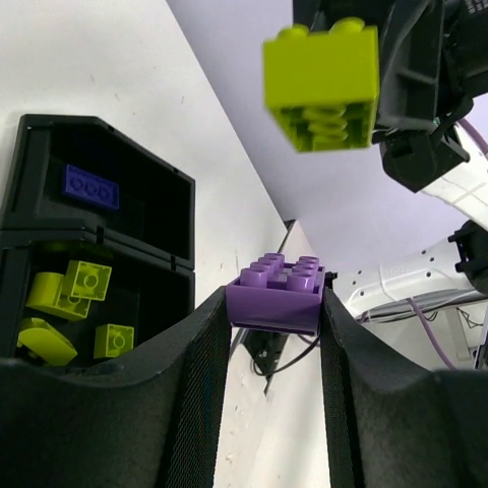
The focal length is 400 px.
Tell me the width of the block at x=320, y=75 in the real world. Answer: 31 mm
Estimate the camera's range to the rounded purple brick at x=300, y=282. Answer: 141 mm
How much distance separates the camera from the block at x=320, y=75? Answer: 106 mm
